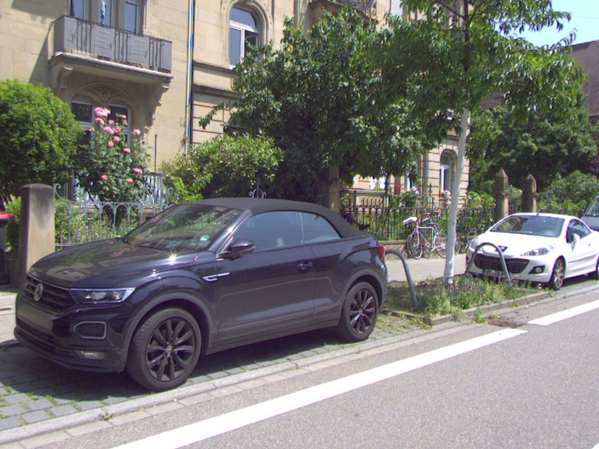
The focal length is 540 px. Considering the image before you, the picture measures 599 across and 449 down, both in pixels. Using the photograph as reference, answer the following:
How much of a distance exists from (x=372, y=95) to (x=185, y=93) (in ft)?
25.3

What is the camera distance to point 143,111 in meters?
15.3

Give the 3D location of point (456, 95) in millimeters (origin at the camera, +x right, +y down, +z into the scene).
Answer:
(2297, -1843, 8311)

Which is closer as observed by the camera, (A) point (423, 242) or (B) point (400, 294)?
(B) point (400, 294)

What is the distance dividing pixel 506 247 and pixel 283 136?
4.94 m

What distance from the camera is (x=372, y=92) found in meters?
10.5

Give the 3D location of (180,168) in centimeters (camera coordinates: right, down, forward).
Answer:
(-243, -109, 1085)

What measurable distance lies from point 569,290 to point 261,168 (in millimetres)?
6193

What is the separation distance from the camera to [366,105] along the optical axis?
10.5 meters

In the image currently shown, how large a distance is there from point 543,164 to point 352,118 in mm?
36308

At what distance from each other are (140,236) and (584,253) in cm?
966

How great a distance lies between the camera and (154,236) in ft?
17.9

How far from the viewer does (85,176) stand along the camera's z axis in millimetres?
10447

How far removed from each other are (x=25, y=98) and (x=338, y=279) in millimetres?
6841

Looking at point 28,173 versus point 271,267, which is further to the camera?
point 28,173

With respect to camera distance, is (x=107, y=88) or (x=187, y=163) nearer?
(x=187, y=163)

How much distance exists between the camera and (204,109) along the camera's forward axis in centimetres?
1681

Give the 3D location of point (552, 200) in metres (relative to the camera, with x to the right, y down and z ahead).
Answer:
(11.55, -1.07, 26.60)

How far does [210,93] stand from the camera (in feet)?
55.7

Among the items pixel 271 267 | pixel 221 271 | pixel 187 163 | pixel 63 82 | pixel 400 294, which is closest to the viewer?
pixel 221 271

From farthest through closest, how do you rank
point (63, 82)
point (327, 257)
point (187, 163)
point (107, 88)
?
point (107, 88) → point (63, 82) → point (187, 163) → point (327, 257)

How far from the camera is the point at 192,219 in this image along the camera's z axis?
5.35 m

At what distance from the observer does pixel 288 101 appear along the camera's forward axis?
11.6 metres
